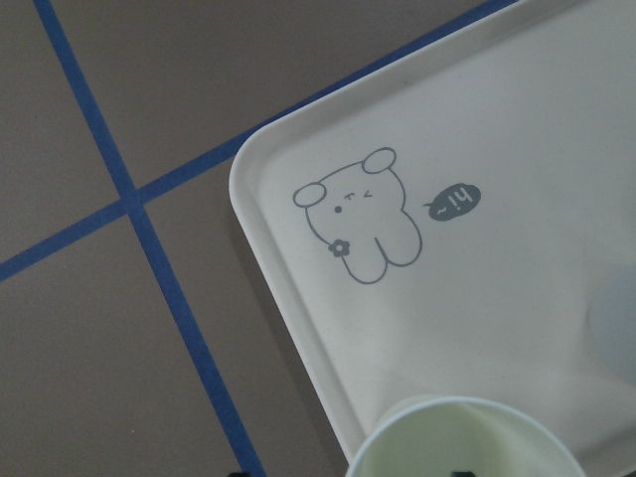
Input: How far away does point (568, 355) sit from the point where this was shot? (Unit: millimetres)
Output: around 220 millimetres
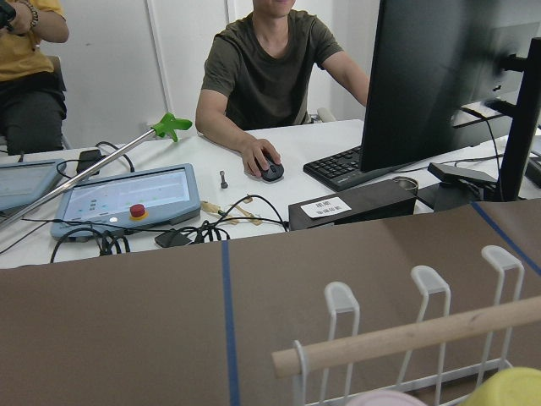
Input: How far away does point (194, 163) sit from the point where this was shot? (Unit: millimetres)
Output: around 1048 millimetres
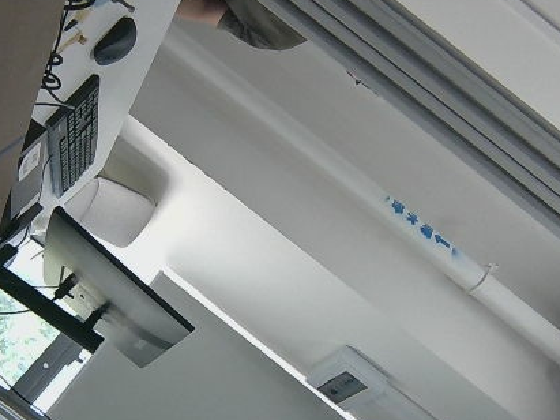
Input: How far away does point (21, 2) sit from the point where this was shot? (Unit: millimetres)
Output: around 569 millimetres
